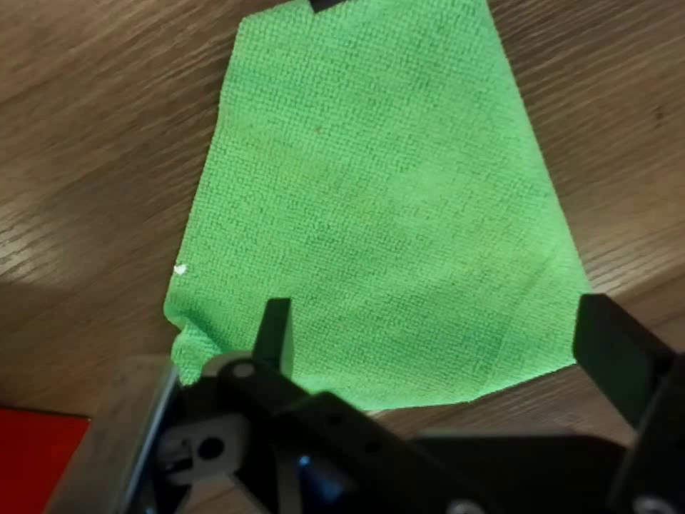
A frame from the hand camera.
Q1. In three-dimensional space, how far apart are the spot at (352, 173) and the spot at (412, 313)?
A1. 7 centimeters

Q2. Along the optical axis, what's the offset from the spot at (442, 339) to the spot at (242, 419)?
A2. -14 centimeters

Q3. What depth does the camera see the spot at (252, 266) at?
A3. 24 centimeters

